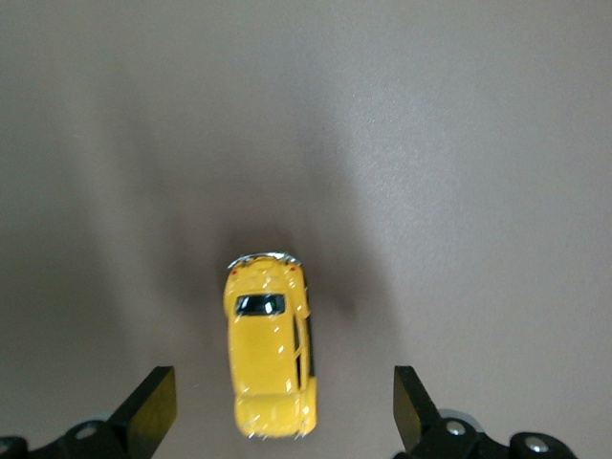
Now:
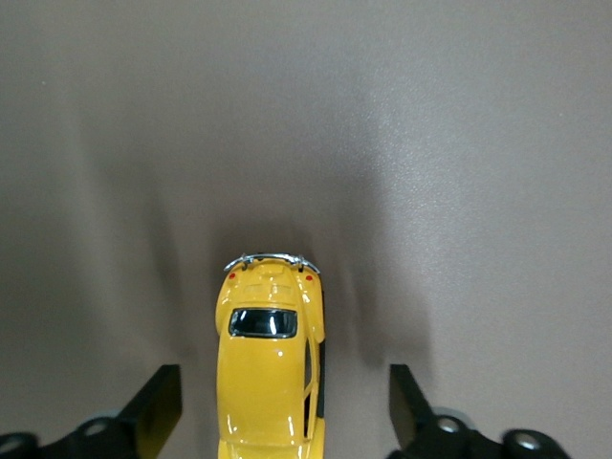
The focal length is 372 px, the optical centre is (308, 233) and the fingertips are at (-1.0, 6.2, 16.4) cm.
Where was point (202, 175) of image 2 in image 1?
[205, 185]
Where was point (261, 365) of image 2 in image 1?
[261, 338]
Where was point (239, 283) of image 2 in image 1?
[240, 277]
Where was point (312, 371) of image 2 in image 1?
[300, 339]
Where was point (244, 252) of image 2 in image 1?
[242, 253]
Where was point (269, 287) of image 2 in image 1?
[263, 278]
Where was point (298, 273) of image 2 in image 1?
[284, 266]
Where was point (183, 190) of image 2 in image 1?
[190, 199]
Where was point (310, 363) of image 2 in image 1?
[298, 333]
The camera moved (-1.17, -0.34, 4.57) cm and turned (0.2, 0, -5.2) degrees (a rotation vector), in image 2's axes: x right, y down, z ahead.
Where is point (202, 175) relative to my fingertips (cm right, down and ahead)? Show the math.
In image 1: (205, 185)
Lens distortion: small
With the camera's turn undone = (205, 185) rotated by (-0.2, 0, 5.2) degrees = (210, 177)
Disparity in x = 210 - 202 = 8 px, too small to triangulate
Depth by eye ≈ 16.4 cm
Right of the camera = (x - centre x) × depth / focal length = (202 - 308) × 16.4 / 372 = -4.7 cm
Down from the camera = (y - centre y) × depth / focal length = (175 - 233) × 16.4 / 372 = -2.6 cm
From the fingertips = (right, down, depth) - fingertips = (-4.7, -2.6, 16.4) - (-1.0, 6.2, 16.4) = (-3.7, -8.8, 0.0) cm
Between the fingers? no
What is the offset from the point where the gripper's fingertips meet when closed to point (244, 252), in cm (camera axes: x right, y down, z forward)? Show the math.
In image 1: (242, 253)
Lens distortion: small
With the camera's turn undone = (242, 253) rotated by (-0.2, 0, 5.2) degrees = (240, 248)
Disparity in x = 240 - 244 = -4 px, too small to triangulate
Depth by eye ≈ 16.8 cm
Right of the camera = (x - centre x) × depth / focal length = (244 - 308) × 16.8 / 372 = -2.9 cm
Down from the camera = (y - centre y) × depth / focal length = (252 - 233) × 16.8 / 372 = 0.9 cm
From the fingertips = (right, down, depth) - fingertips = (-2.9, 0.9, 16.8) - (-1.0, 6.2, 16.4) = (-1.9, -5.3, 0.4) cm
Between the fingers? no
